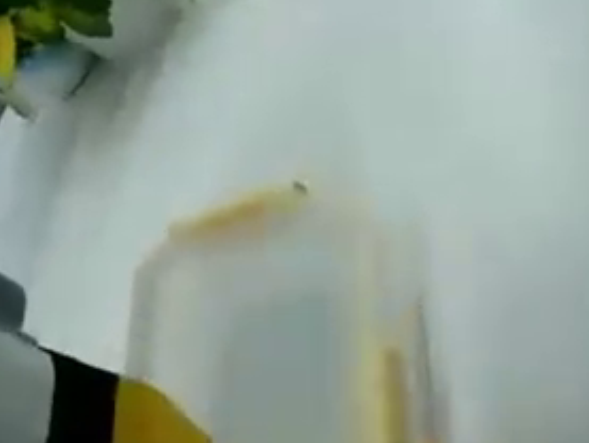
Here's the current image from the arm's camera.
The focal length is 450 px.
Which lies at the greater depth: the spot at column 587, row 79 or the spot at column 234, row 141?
the spot at column 234, row 141
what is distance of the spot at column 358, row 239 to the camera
8.5 inches
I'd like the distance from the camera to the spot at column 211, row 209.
11.3 inches
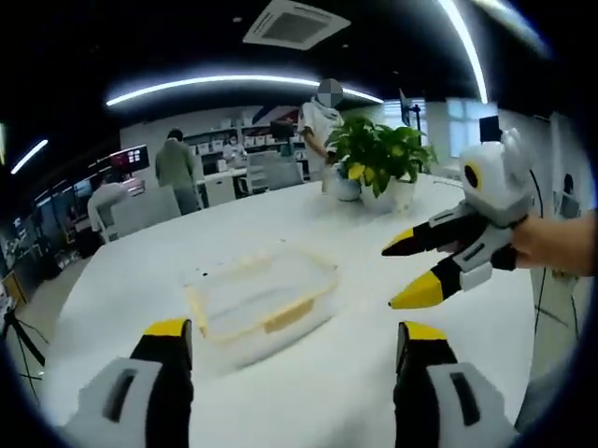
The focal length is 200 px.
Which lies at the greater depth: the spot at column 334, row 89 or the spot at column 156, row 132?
the spot at column 156, row 132
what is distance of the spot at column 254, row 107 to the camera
207.4 inches
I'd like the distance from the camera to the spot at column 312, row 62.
112.1 inches
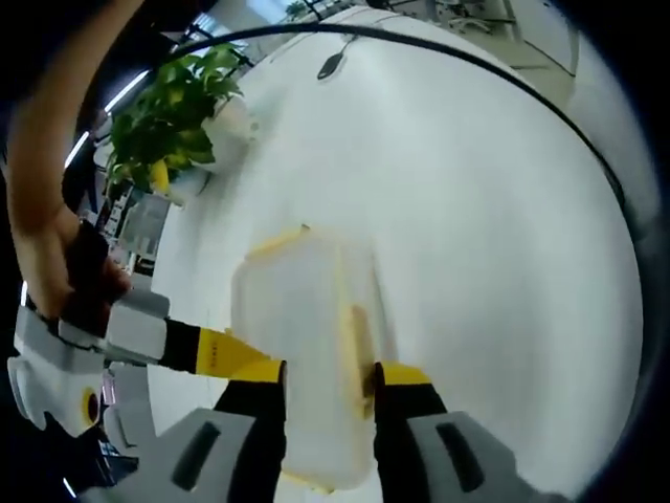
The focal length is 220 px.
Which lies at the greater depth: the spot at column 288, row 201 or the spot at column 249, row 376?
the spot at column 288, row 201
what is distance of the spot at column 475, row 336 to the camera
5.0 inches
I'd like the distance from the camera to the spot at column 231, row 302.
11.0 inches
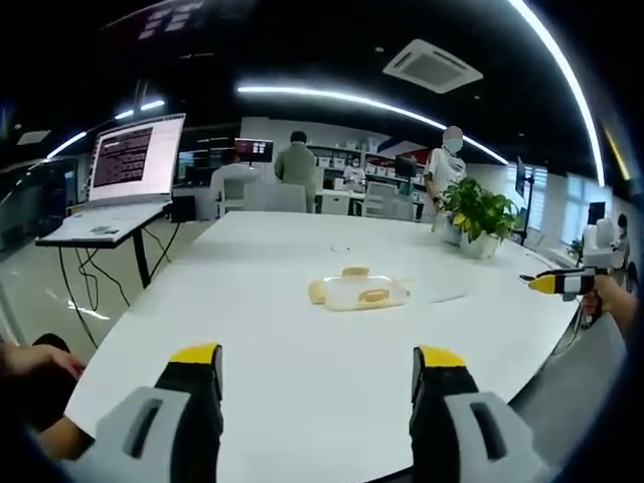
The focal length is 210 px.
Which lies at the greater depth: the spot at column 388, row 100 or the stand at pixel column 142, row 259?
the spot at column 388, row 100
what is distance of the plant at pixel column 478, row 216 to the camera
26.5 inches
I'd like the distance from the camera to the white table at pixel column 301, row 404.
7.2 inches
